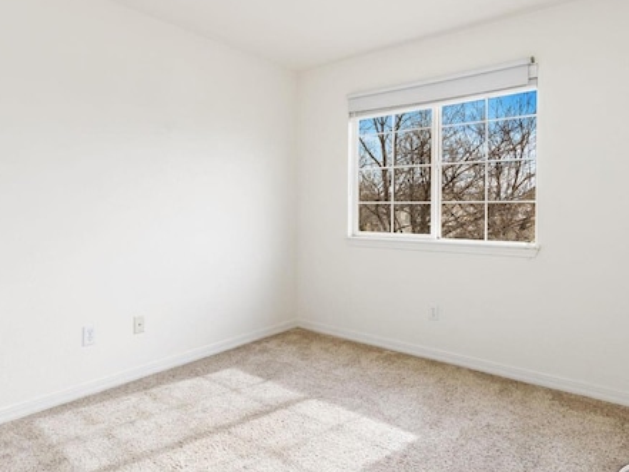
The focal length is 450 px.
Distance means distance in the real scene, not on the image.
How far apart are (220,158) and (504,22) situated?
2273mm

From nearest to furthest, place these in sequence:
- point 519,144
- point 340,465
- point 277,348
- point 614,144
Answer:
point 340,465 → point 614,144 → point 519,144 → point 277,348

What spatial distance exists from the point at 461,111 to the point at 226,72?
186 cm

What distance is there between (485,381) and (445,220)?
1208 mm

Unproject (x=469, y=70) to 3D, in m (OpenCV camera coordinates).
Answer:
(1.10, -1.17, 3.15)

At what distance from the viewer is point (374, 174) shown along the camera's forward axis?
3.88 meters

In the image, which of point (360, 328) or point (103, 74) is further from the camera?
point (360, 328)

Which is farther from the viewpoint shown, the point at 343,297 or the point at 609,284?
the point at 343,297

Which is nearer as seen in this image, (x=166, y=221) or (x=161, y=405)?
(x=161, y=405)

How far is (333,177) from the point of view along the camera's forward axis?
13.1 feet

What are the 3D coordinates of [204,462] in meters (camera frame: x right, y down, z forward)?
(-0.49, 1.02, 2.08)

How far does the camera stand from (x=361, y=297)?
3860 mm

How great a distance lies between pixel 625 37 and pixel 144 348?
11.7ft

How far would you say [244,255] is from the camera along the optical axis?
12.6ft

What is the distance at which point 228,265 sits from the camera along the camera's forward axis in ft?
12.2

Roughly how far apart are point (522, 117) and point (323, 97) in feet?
5.67

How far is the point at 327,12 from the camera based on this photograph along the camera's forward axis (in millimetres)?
2965

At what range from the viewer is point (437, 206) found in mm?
3500

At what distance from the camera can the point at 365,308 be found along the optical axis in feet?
12.6

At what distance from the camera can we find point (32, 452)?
2.17m

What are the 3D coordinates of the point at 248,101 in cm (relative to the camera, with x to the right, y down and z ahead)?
(-54, -112, 381)

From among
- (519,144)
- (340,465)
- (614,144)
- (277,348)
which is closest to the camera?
(340,465)

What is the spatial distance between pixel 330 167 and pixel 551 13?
78.4 inches
